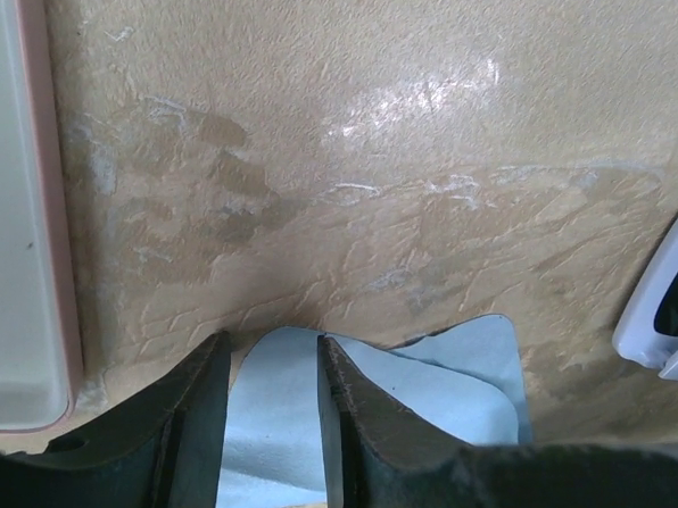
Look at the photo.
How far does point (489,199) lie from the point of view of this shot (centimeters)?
14

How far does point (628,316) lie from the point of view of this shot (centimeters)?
16

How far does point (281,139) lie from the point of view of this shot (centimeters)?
12

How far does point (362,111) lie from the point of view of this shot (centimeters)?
12

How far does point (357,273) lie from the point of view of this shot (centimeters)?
14

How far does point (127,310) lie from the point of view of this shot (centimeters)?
14

